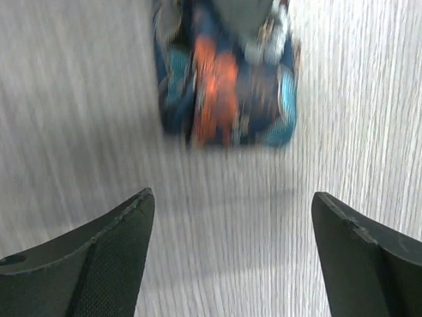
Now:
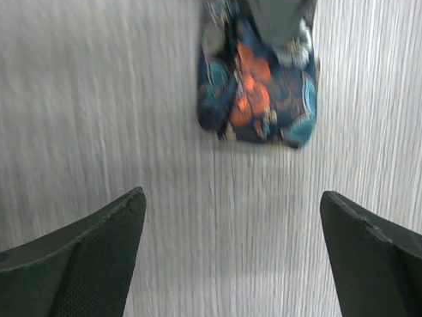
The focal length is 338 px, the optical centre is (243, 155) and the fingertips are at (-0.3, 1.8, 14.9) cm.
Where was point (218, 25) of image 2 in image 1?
[172, 6]
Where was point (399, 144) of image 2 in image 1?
[392, 111]
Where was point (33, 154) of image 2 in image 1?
out of view
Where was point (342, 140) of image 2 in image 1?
[327, 111]
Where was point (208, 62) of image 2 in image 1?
[167, 49]
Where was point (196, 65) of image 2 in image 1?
[153, 55]
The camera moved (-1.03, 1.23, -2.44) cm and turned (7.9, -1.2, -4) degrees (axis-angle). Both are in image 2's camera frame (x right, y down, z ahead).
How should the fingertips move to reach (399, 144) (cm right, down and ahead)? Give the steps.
Match in image 1: (392, 111)
Lens distortion: small
With the camera's turn undone = (392, 111) rotated by (-7.9, 1.2, 4) degrees = (401, 168)
Shift in y = 168 − 144 = 24 px
Pixels from centre = 168 − 155 = 13 px
Depth = (focal length × move down − pixels from centre × move ahead) ÷ shift = (338 × 1.23 − 13 × (-2.44)) ÷ 24 = (415.74 − (-31.72)) ÷ 24 = 447.46 ÷ 24 = 18.6 cm
Right of the camera = (x − centre x) × depth ÷ focal length = (399 − 243) × 18.6 ÷ 338 = 8.6 cm
Down from the camera = (y − centre y) × depth ÷ focal length = (144 − 155) × 18.6 ÷ 338 = -0.6 cm
Offset = (right, down, depth) − fingertips = (8.6, -0.6, 18.6) − (-0.3, 1.8, 14.9) = (8.9, -2.4, 3.7) cm
Between the fingers? no
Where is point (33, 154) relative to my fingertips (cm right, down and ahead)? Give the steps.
Match in image 1: out of view, so can't triangulate
Estimated depth ≈ 16.2 cm
Right of the camera = (x − centre x) × depth ÷ focal length = (33 − 243) × 16.2 ÷ 338 = -10.1 cm
Down from the camera = (y − centre y) × depth ÷ focal length = (154 − 155) × 16.2 ÷ 338 = 0.0 cm
Offset = (right, down, depth) − fingertips = (-10.1, 0.0, 16.2) − (-0.3, 1.8, 14.9) = (-9.8, -1.8, 1.3) cm
Between the fingers? no
